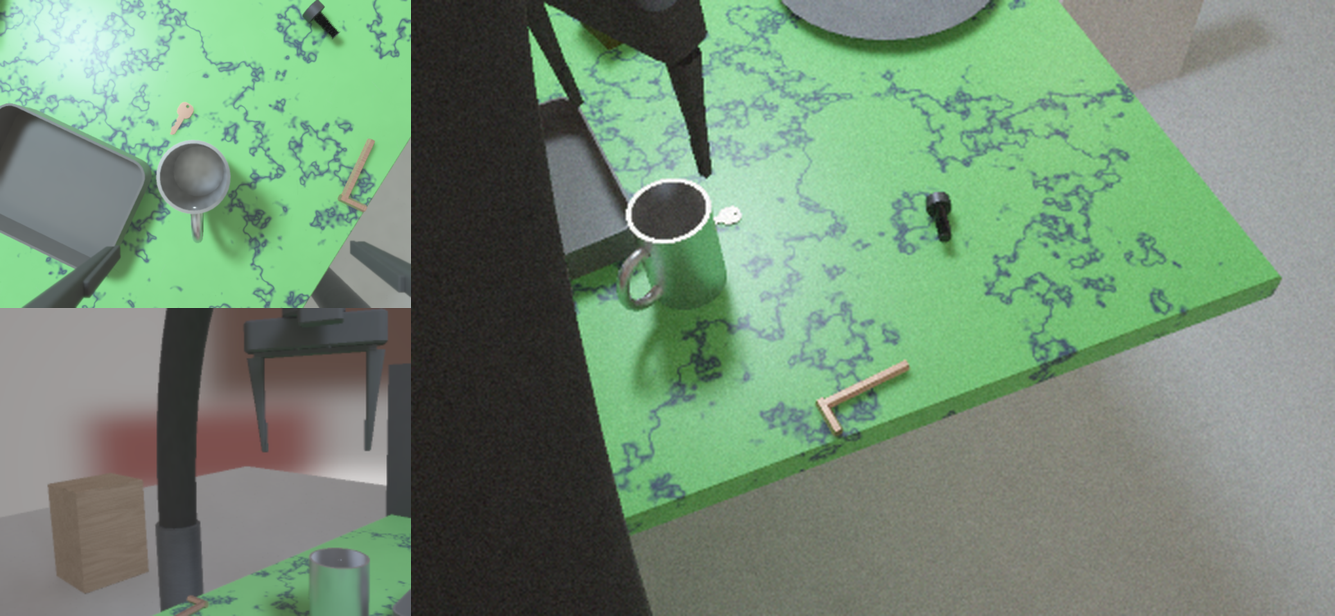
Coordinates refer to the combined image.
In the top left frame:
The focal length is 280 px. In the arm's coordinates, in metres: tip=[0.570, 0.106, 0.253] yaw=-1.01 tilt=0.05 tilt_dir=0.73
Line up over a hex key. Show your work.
Hex key: pixel (354, 177)
Spot straight below the gripper: (221, 191)
Gap right in the picture ≈ 0.154 m
Gap up in the picture ≈ 0.013 m
Picture right, in the arm's axes = (cos(yaw), sin(yaw)) = (cos(-1.01), sin(-1.01)) = (0.532, -0.847)
Picture up, in the arm's axes = (-sin(yaw), cos(yaw)) = (0.847, 0.532)
Move = gap right × picture right + gap up × picture up = 0.154 × (0.532, -0.847) + 0.013 × (0.847, 0.532) = (0.093, -0.124) m
Goal = tip + move = (0.570, 0.106) + (0.093, -0.124) = (0.663, -0.018) m
Length of the move = √(0.093² + (-0.124)²) = 0.155 m
Lined up before moving (within 0.02 m)? 0.155 ≥ 0.02, so no
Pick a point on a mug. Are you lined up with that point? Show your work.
Mug: pixel (193, 180)
Spot straight below the gripper: (221, 191)
Gap right in the picture ≈ -0.032 m
Gap up in the picture ≈ 0.014 m
Picture right, in the arm's axes = (cos(yaw), sin(yaw)) = (cos(-1.01), sin(-1.01)) = (0.532, -0.847)
Picture up, in the arm's axes = (-sin(yaw), cos(yaw)) = (0.847, 0.532)
Move = gap right × picture right + gap up × picture up = -0.032 × (0.532, -0.847) + 0.014 × (0.847, 0.532) = (-0.005, 0.035) m
Goal = tip + move = (0.570, 0.106) + (-0.005, 0.035) = (0.565, 0.141) m
Length of the move = √((-0.005)² + 0.035²) = 0.035 m
Lined up (within 0.02 m)? 0.035 ≥ 0.02, so no
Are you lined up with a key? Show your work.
Key: pixel (182, 115)
Spot straight below the gripper: (221, 191)
Gap right in the picture ≈ -0.044 m
Gap up in the picture ≈ 0.091 m
Picture right, in the arm's axes = (cos(yaw), sin(yaw)) = (cos(-1.01), sin(-1.01)) = (0.532, -0.847)
Picture up, in the arm's axes = (-sin(yaw), cos(yaw)) = (0.847, 0.532)
Move = gap right × picture right + gap up × picture up = -0.044 × (0.532, -0.847) + 0.091 × (0.847, 0.532) = (0.054, 0.086) m
Goal = tip + move = (0.570, 0.106) + (0.054, 0.086) = (0.624, 0.192) m
Length of the move = √(0.054² + 0.086²) = 0.102 m
Lined up (within 0.02 m)? 0.102 ≥ 0.02, so no
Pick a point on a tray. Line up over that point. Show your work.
Tray: pixel (64, 187)
Spot straight below the gripper: (221, 191)
Gap right in the picture ≈ -0.188 m
Gap up in the picture ≈ 0.011 m
Picture right, in the arm's axes = (cos(yaw), sin(yaw)) = (cos(-1.01), sin(-1.01)) = (0.532, -0.847)
Picture up, in the arm's axes = (-sin(yaw), cos(yaw)) = (0.847, 0.532)
Move = gap right × picture right + gap up × picture up = -0.188 × (0.532, -0.847) + 0.011 × (0.847, 0.532) = (-0.091, 0.165) m
Goal = tip + move = (0.570, 0.106) + (-0.091, 0.165) = (0.479, 0.271) m
Length of the move = √((-0.091)² + 0.165²) = 0.188 m
Lined up before moving (within 0.02 m)? 0.188 ≥ 0.02, so no
